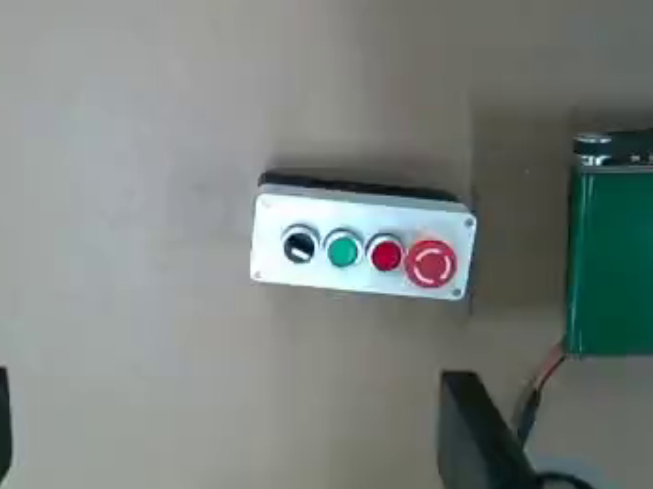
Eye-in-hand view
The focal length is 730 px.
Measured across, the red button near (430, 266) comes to 3.7 centimeters.
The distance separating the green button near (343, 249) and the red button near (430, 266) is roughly 6.6 centimeters.
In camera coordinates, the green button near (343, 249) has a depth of 55.5 centimeters.
